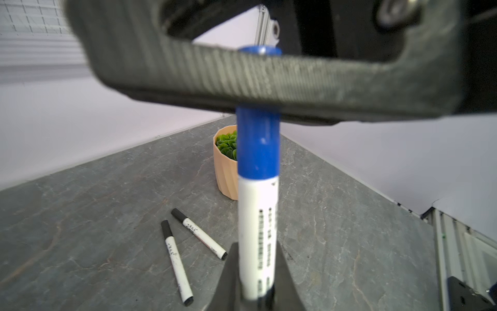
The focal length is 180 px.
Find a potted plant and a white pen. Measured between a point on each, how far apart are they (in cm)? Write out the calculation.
Potted plant: at (225, 137), depth ≈ 36.5 cm
White pen: at (185, 220), depth ≈ 33.3 cm
Gap in the image plane ≈ 16.7 cm
Depth gap = 36.5 − 33.3 = 3.2 cm
Straight-line distance = √(gap in the image plane² + depth gap²) = √(16.7² + 3.2²) = 17.0 cm
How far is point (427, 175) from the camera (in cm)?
49.9
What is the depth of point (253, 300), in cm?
6.0
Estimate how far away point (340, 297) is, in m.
0.29
